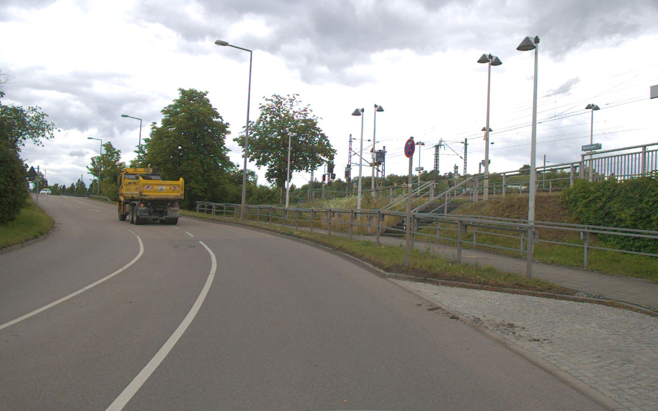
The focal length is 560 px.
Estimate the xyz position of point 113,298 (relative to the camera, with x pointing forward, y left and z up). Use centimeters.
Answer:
(935, 358, -147)

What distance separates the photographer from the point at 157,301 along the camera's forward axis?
356 inches

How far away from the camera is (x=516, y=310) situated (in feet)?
27.5

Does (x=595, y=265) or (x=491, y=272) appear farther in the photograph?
(x=595, y=265)

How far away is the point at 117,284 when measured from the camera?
11.0 m

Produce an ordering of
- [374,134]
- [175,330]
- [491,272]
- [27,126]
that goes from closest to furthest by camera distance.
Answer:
[175,330]
[491,272]
[374,134]
[27,126]

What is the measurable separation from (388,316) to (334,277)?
166 inches

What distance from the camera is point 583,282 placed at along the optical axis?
36.0 feet

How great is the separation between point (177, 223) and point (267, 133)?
10728mm

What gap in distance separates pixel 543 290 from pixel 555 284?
0.40 m

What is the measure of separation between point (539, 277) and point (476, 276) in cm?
117

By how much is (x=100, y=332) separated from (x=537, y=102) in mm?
13401

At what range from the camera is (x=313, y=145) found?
42304 millimetres

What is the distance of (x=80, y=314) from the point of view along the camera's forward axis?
26.6 ft

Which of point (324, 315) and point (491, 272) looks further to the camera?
point (491, 272)

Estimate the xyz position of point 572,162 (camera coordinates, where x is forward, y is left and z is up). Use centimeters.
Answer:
(1921, -836, 140)

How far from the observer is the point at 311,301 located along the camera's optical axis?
914 cm

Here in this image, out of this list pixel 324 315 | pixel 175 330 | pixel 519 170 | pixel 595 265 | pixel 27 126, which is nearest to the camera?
pixel 175 330

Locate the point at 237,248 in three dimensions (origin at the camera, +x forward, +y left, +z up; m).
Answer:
(19.12, 3.09, -1.37)

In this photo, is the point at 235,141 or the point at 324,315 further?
the point at 235,141

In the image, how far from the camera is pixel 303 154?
4191 cm

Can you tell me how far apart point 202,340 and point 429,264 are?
6448mm

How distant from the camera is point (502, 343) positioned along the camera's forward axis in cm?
647
